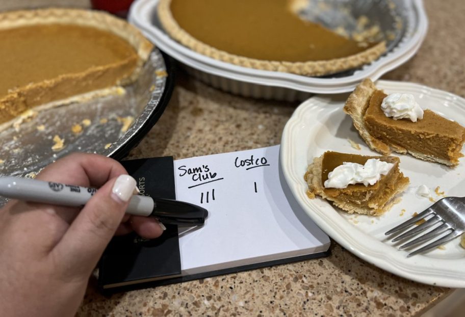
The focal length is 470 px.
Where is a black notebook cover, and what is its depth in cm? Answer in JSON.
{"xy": [139, 249], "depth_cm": 32.0}
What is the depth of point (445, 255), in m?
0.31
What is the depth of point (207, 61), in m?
0.43
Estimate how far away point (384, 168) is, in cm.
32.8
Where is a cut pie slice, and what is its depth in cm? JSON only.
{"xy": [356, 191], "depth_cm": 32.3}
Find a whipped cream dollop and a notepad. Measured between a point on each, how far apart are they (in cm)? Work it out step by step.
Whipped cream dollop: pixel (357, 173), depth: about 32.6 cm
Notepad: pixel (229, 223), depth: about 33.6 cm
Gap across the image: about 9.5 cm
Depth gap = 33.6 - 32.6 = 1.0 cm
Total distance = sqrt(gap across the image^2 + depth gap^2) = sqrt(9.5^2 + 1.0^2) = 9.6 cm
